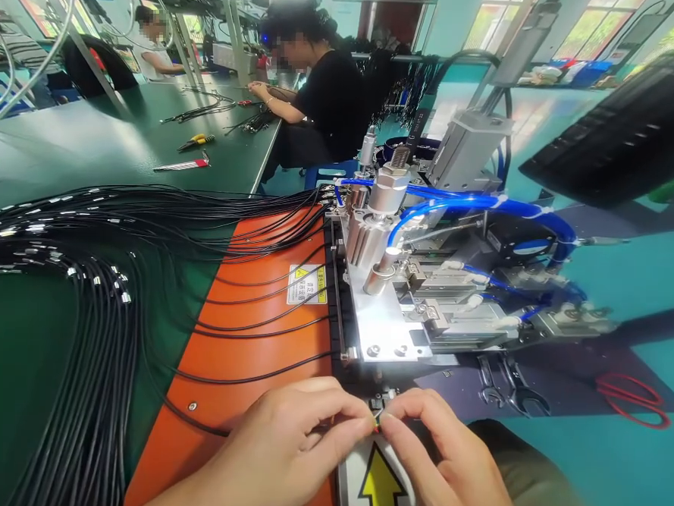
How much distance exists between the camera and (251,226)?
0.407 meters

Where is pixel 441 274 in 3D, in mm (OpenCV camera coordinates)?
(134, 36, 320)

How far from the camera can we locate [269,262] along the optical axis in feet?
1.143

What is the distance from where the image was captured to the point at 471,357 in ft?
1.292

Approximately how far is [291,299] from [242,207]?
0.890ft

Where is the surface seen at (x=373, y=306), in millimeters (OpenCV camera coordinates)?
(31, 63, 217)

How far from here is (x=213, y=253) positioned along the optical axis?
35.3 centimetres

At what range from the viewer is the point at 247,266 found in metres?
0.339

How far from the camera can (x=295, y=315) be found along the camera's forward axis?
284 mm

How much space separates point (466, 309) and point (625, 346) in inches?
15.90

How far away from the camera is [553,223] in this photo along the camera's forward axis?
236 mm

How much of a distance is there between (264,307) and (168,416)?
0.146 m

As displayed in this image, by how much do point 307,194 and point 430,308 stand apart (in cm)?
35.5

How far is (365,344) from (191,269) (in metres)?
0.277

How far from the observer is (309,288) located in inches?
12.48

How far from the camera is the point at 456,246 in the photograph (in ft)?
1.202

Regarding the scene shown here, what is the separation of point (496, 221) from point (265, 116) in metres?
1.076

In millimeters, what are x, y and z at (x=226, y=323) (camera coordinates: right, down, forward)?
(-128, 108, 269)
